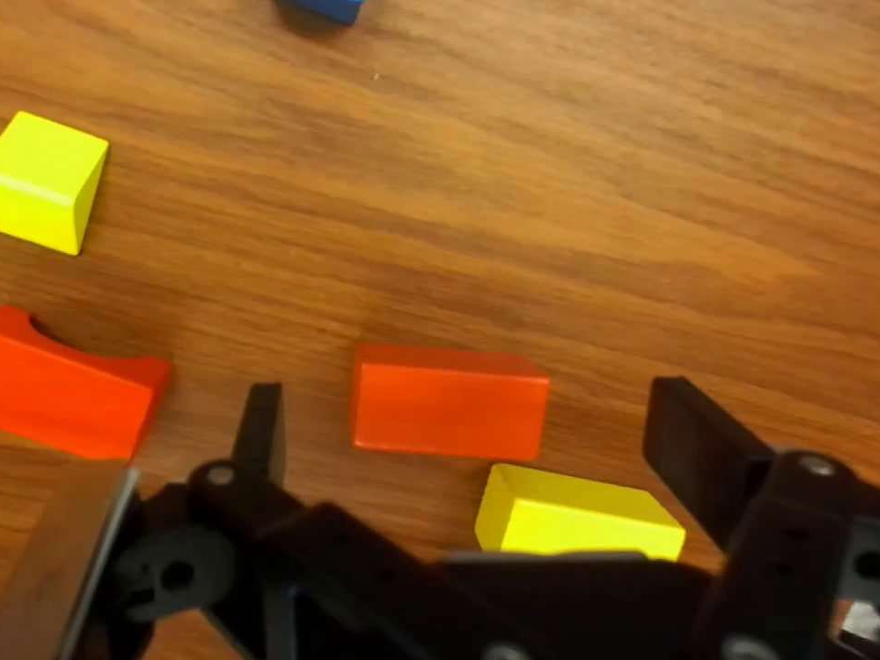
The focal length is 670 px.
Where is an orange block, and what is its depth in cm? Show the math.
Pixel: (449, 408)
Edge pixels: (352, 394), (545, 411)
Span in pixels = sqrt((545 - 352)^2 + (411 - 394)^2) = 194 px
Actual span ≈ 6.1 cm
Depth = focal length * actual span / span in pixels = 670 * 6.1 / 194 = 21.1 cm
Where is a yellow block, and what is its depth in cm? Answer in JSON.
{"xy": [584, 522], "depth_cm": 22.1}
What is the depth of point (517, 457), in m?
0.216
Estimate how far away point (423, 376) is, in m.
0.211
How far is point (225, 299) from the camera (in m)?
0.232
